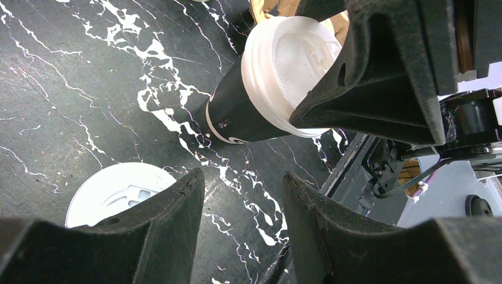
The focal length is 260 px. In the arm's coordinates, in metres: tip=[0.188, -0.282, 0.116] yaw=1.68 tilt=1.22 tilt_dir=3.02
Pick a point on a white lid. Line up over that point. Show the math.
White lid: pixel (126, 183)
Where the gripper would land: (183, 189)
Offset right in the image ≈ -0.051 m
Offset up in the image ≈ 0.001 m
Image right, in the arm's axes = (cos(yaw), sin(yaw)) = (cos(1.68), sin(1.68)) = (-0.109, 0.994)
Image up, in the arm's axes = (-sin(yaw), cos(yaw)) = (-0.994, -0.109)
Move = offset right * image right + offset up * image up = -0.051 * (-0.109, 0.994) + 0.001 * (-0.994, -0.109) = (0.005, -0.051) m
Target = tip + move = (0.188, -0.282) + (0.005, -0.051) = (0.193, -0.333) m
Distance to move = sqrt(0.005^2 + (-0.051)^2) = 0.051 m
Lined up before moving (within 0.02 m)? 0.051 >= 0.02, so no
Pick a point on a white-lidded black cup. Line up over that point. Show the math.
White-lidded black cup: pixel (292, 50)
Where the gripper would land: (183, 189)
Offset right in the image ≈ 0.027 m
Offset up in the image ≈ 0.085 m
Image right, in the arm's axes = (cos(yaw), sin(yaw)) = (cos(1.68), sin(1.68)) = (-0.109, 0.994)
Image up, in the arm's axes = (-sin(yaw), cos(yaw)) = (-0.994, -0.109)
Move = offset right * image right + offset up * image up = 0.027 * (-0.109, 0.994) + 0.085 * (-0.994, -0.109) = (-0.087, 0.018) m
Target = tip + move = (0.188, -0.282) + (-0.087, 0.018) = (0.101, -0.264) m
Distance to move = sqrt((-0.087)^2 + 0.018^2) = 0.089 m
Lined up before moving (within 0.02 m)? 0.089 >= 0.02, so no
